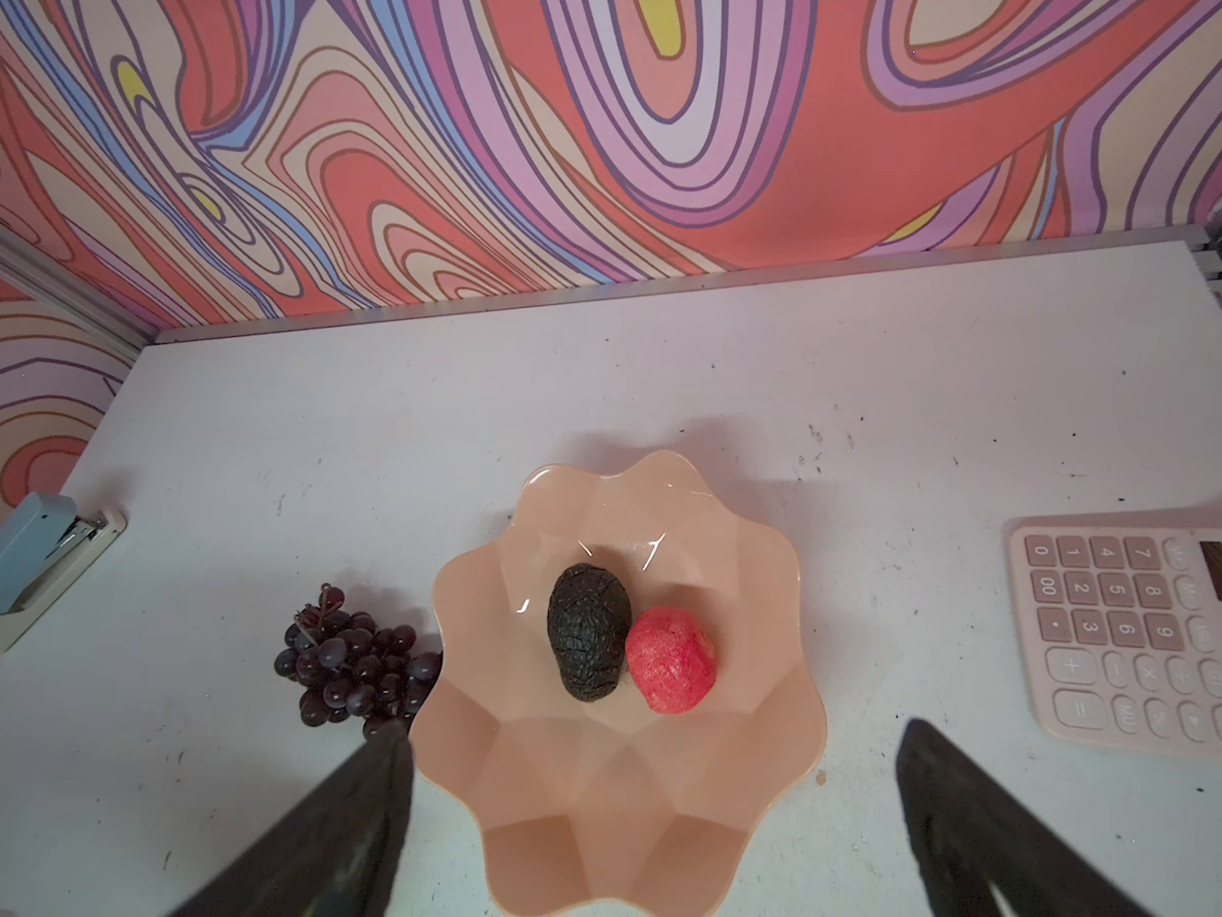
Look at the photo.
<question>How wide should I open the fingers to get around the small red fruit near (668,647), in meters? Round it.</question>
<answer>0.05 meters</answer>
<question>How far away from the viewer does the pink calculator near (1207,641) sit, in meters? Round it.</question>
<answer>0.30 meters</answer>
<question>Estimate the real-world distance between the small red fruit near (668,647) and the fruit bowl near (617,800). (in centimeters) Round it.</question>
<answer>10 centimeters</answer>
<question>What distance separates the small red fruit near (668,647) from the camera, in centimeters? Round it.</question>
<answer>31 centimeters</answer>
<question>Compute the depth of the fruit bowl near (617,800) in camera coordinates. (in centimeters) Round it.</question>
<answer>32 centimeters</answer>
